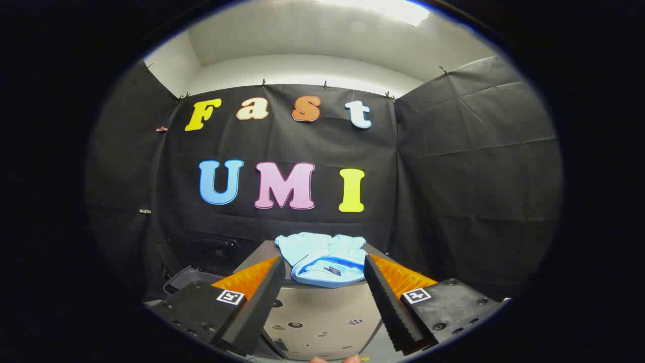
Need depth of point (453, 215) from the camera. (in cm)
62.5 centimeters

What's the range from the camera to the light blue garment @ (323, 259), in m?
0.335 meters

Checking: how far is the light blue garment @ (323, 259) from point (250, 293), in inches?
11.2 inches

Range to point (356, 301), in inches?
11.0 inches

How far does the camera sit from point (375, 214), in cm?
102.1 centimeters

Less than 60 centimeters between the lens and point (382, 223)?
no

